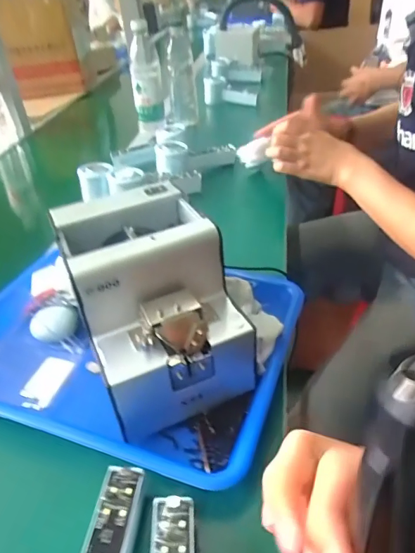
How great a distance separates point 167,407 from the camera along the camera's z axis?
361 mm

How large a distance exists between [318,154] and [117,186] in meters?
0.299

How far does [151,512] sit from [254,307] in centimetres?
23.5

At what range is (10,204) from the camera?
1.141 meters

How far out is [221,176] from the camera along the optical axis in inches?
32.71

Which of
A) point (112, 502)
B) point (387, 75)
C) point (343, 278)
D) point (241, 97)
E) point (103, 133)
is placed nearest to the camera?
point (112, 502)

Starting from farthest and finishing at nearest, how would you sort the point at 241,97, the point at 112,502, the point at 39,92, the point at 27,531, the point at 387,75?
the point at 39,92, the point at 387,75, the point at 241,97, the point at 27,531, the point at 112,502

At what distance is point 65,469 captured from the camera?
14.30 inches

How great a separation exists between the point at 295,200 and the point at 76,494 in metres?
1.110

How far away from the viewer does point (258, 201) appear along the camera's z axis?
2.820 feet

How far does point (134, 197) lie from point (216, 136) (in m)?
0.888

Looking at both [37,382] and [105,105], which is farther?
[105,105]

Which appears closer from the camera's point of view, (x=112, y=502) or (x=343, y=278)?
(x=112, y=502)

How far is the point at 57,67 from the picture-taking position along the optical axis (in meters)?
1.370

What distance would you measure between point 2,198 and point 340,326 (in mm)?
971

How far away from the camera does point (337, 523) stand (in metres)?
0.164

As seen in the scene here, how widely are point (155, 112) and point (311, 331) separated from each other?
28.63 inches

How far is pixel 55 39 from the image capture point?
1344 millimetres

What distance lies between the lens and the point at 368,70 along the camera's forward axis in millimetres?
1278

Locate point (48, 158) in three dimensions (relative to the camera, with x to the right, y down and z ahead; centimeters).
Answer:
(-46.1, -34.1, 126.7)

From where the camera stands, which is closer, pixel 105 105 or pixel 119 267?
pixel 119 267

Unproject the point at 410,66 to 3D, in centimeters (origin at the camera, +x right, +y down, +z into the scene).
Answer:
(25.3, -26.2, 54.5)

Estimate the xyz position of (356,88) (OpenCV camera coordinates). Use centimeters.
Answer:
(46.1, -58.0, 134.8)
